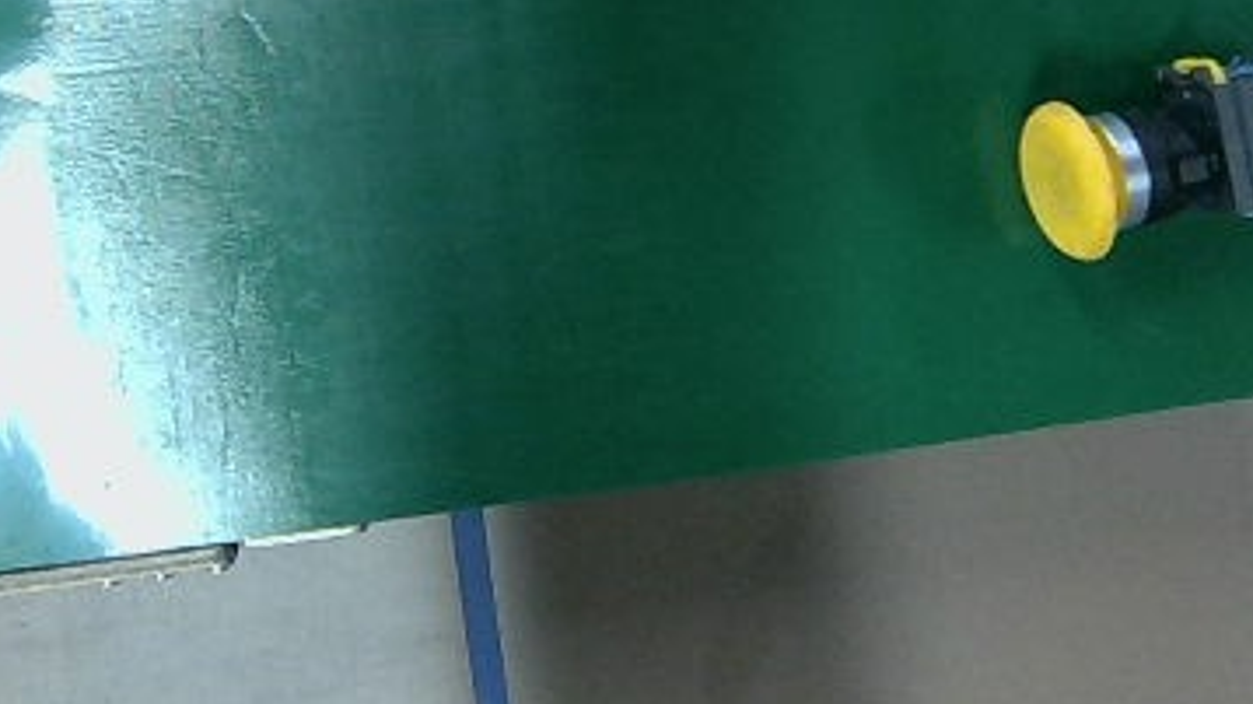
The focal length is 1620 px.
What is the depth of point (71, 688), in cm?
48.5
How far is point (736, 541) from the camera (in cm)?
48.6
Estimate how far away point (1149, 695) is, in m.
0.493
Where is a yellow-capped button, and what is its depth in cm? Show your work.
Position in the image: (1072, 169)
Endpoints: (1048, 103), (1099, 256)
Size in pixels = √((1099 - 1048)² + (256 - 103)²) = 161 px
Physical size ≈ 3.8 cm
Depth = focal length × physical size / size in pixels = 1620 × 3.8 / 161 = 38.2 cm
